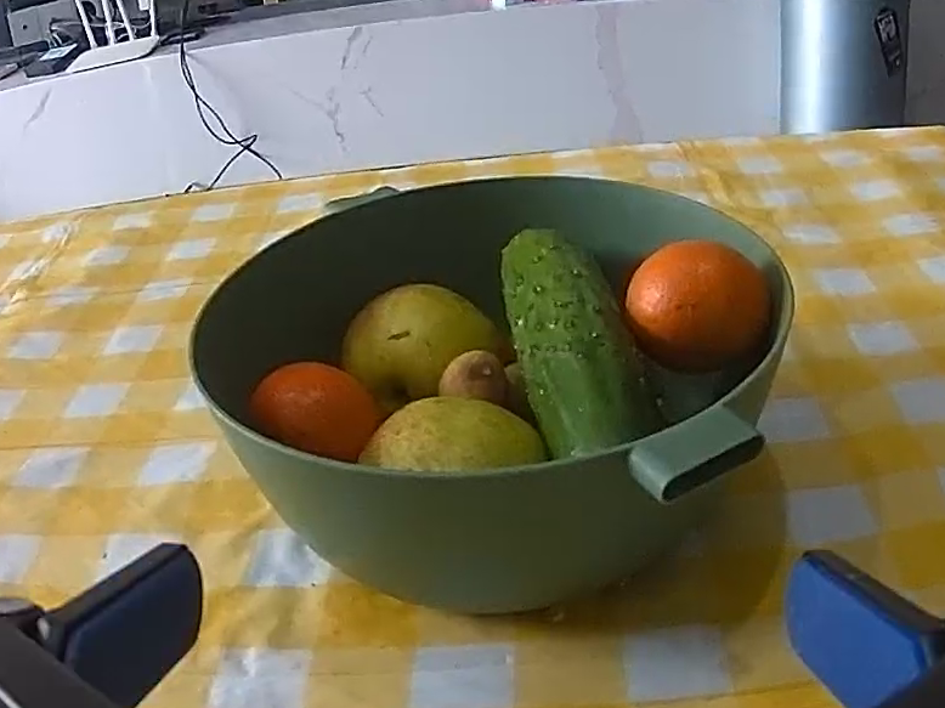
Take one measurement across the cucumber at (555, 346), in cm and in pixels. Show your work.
Real span ≈ 3.5 cm
Opposite edges: (518, 362), (620, 318)
Apparent span = √((620 − 518)² + (362 − 318)²) = 111 px
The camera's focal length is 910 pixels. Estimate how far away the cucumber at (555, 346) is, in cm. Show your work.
Distance from the camera = focal length × real span / apparent span = 910 × 3.5 / 111 = 28.7 cm
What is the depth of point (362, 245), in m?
0.364
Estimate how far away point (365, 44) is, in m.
1.703
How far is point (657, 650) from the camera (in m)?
0.258
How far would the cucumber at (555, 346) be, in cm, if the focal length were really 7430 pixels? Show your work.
Distance from the camera = focal length × real span / apparent span = 7430 × 3.5 / 111 = 234.3 cm
